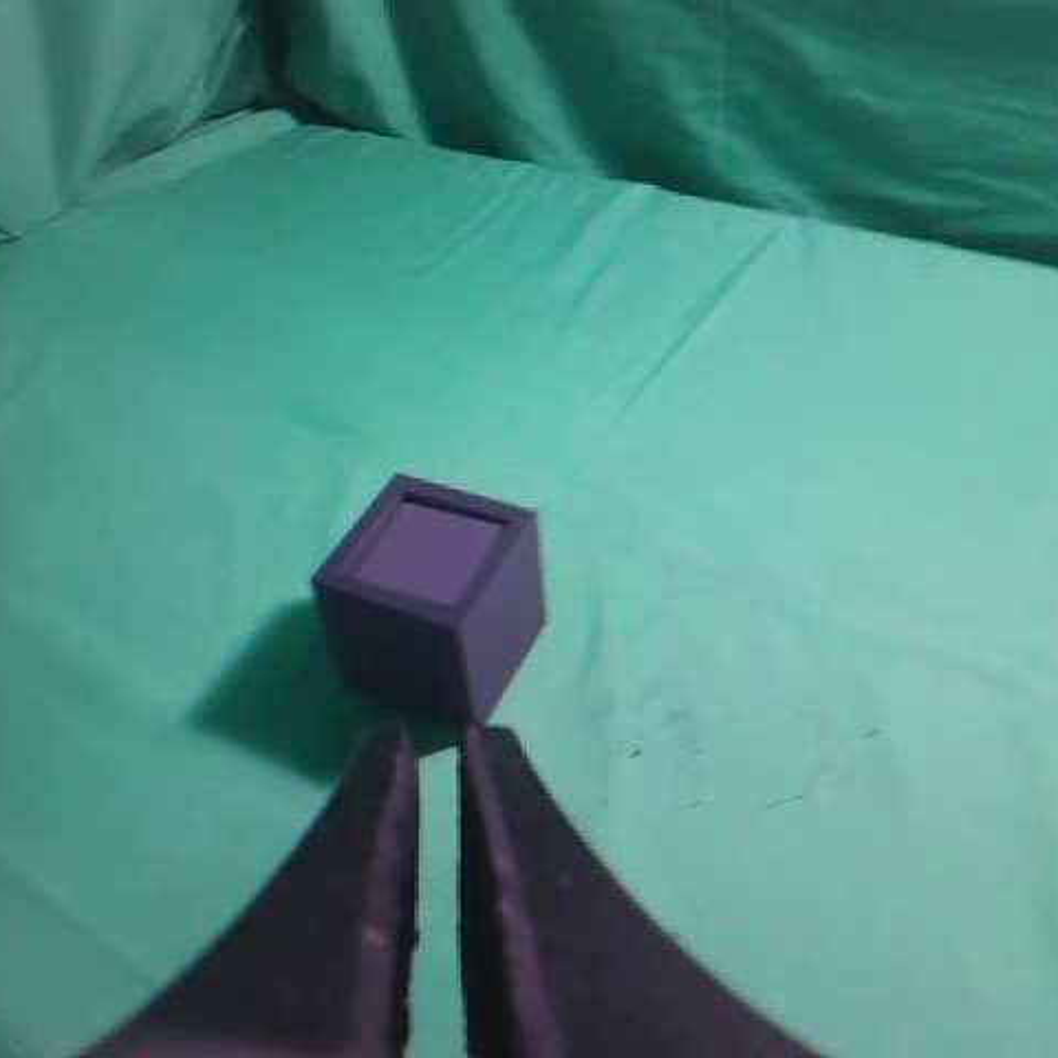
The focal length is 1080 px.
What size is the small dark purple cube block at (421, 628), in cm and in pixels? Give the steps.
Physical size ≈ 11.1 cm
Opposite edges: (399, 709), (459, 492)
Size in pixels = √((459 − 399)² + (709 − 492)²) = 225 px
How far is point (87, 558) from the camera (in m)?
0.647
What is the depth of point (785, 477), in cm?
61.8
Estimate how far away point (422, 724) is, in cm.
52.5
